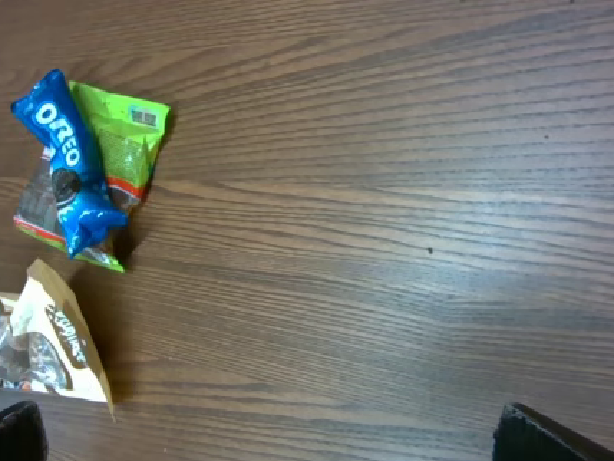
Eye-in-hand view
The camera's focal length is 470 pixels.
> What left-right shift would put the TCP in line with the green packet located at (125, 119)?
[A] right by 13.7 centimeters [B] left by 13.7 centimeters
[B] left by 13.7 centimeters
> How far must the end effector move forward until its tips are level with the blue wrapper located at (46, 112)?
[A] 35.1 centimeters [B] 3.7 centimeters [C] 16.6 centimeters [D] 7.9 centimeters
[A] 35.1 centimeters
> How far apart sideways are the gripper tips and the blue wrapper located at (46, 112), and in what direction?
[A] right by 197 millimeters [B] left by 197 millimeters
[B] left by 197 millimeters
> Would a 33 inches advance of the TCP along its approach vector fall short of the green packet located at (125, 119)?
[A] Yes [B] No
[B] No
